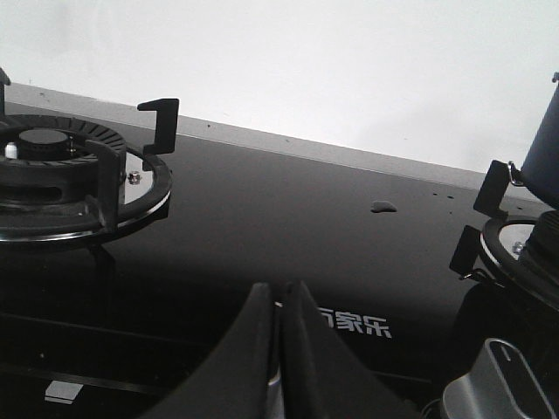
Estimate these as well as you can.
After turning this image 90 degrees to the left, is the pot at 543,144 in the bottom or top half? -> top
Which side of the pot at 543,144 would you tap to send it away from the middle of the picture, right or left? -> left
